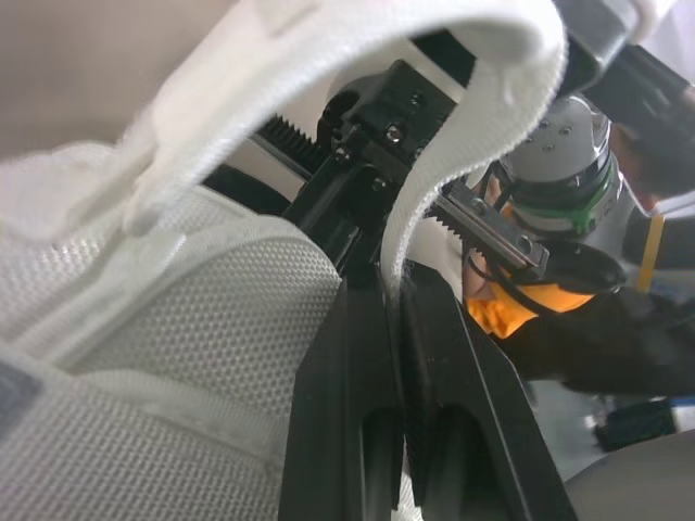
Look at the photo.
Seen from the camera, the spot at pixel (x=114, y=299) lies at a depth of 6.8 cm.
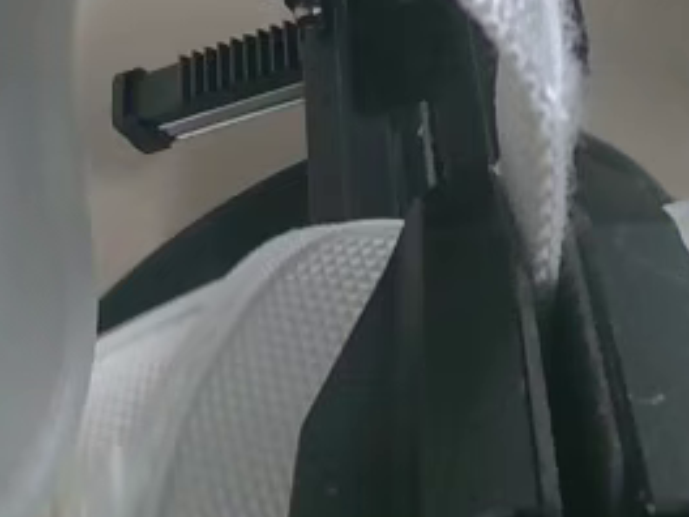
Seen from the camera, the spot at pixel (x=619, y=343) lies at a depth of 6.6 cm.
